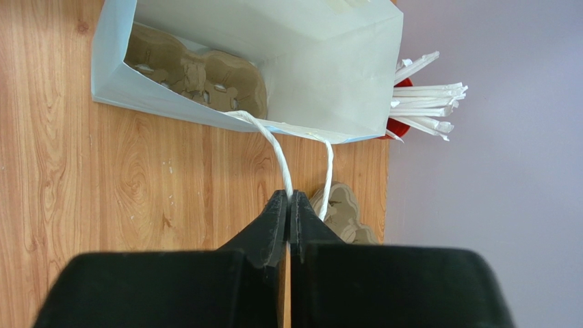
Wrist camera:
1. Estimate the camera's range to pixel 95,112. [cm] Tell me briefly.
In camera coordinates, pixel 95,112 has a depth of 35.7 cm.
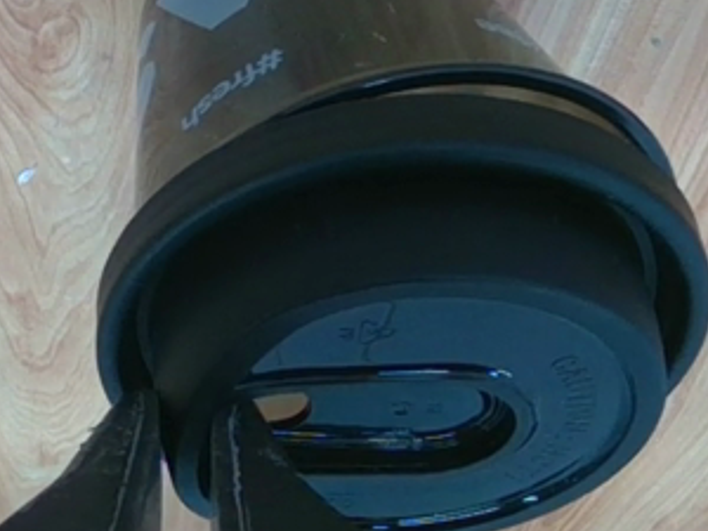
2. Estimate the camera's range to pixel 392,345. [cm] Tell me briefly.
In camera coordinates, pixel 392,345 has a depth of 13.6 cm.
